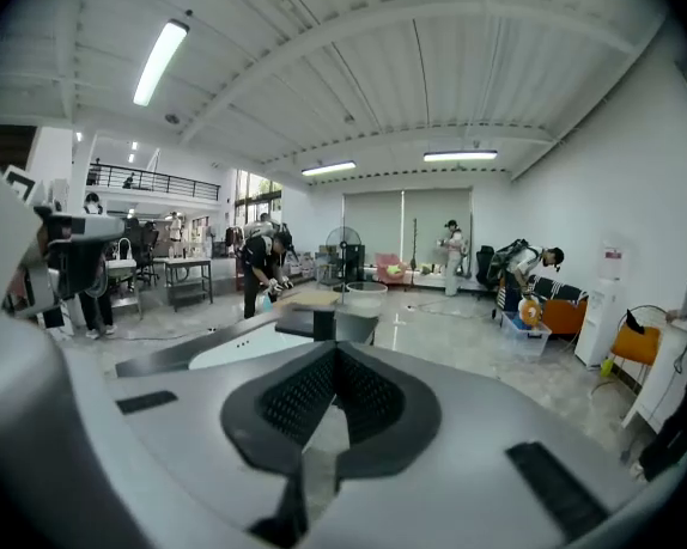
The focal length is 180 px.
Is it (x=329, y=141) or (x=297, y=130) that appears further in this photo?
(x=329, y=141)

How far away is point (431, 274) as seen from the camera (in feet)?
13.151

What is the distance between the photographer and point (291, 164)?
125.02 inches

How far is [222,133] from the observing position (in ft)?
6.739

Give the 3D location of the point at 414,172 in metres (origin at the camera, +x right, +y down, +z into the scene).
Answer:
(1.755, -2.439, 3.801)

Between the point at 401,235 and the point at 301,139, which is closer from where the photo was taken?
the point at 301,139

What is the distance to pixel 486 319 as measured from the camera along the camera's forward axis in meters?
2.316

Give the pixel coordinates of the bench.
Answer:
(174, 357)

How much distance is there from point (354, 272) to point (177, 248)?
12.282 feet

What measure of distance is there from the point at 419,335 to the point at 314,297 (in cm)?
135.5

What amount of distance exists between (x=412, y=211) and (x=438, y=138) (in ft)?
7.013

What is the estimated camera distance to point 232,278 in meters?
3.398

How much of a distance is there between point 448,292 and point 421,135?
3.047 metres

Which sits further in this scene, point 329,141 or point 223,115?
point 329,141

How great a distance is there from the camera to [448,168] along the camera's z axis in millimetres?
3302

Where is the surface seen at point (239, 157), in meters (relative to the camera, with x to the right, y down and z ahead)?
(-2.130, -2.364, 2.905)

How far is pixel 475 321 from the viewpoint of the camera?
2.320 meters

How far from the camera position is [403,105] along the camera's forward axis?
1.638 m
